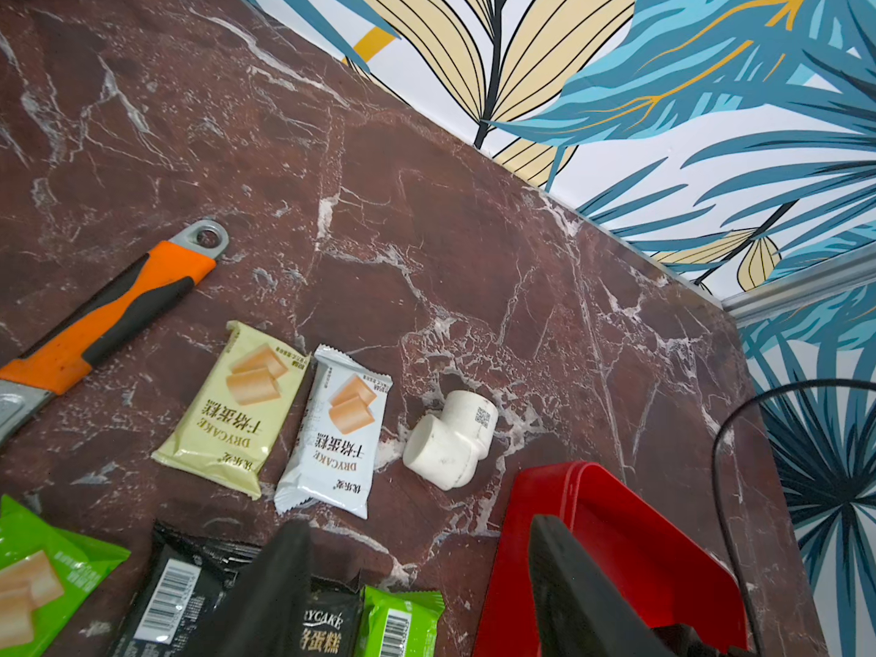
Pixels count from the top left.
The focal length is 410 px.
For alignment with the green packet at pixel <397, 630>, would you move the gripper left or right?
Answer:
left
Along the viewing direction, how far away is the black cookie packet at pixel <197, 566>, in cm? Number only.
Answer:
18.7
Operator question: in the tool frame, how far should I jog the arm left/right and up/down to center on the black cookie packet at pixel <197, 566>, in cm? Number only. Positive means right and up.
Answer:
[-10.0, -9.7]
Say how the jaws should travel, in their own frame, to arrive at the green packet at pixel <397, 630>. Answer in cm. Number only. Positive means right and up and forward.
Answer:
[-1.1, -15.8, +5.9]
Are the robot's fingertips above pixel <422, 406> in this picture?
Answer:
no
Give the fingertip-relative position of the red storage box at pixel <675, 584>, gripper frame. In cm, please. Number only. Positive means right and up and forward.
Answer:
[+21.8, -27.2, +14.7]
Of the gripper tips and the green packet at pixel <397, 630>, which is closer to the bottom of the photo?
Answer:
the green packet at pixel <397, 630>
